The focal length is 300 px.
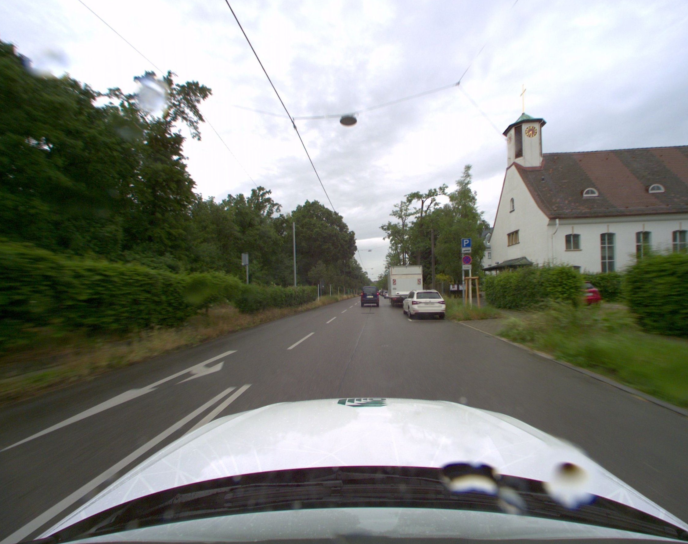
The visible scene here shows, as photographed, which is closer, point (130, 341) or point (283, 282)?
point (130, 341)

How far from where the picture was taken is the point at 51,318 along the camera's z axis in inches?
234

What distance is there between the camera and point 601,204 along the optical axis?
76.0 ft

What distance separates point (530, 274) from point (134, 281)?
16.2 meters

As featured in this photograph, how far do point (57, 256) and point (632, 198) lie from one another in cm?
3447

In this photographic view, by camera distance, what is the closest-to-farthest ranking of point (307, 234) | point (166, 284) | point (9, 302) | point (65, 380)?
1. point (9, 302)
2. point (65, 380)
3. point (166, 284)
4. point (307, 234)

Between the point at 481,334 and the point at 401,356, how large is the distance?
391 centimetres

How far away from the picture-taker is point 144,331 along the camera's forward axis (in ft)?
26.6

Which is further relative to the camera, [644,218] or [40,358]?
[644,218]

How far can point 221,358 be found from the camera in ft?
23.1

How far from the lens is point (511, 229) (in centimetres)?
2936

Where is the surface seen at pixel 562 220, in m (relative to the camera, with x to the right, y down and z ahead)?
(17.17, -3.97, 22.57)

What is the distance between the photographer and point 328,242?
172ft

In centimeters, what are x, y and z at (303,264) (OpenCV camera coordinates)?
(-924, -152, 6953)

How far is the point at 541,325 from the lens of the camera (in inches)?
278

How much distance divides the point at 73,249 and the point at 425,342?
15.9 m

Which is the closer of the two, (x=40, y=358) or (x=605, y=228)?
(x=40, y=358)

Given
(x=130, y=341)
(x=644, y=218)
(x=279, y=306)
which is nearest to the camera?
(x=130, y=341)

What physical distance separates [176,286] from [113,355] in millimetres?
2629

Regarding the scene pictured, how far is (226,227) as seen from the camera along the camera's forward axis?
25.3 meters

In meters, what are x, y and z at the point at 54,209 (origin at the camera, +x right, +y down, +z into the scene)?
(-11.55, -2.44, 12.56)

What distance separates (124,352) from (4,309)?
2.37 meters

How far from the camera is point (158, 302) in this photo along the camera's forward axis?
858cm
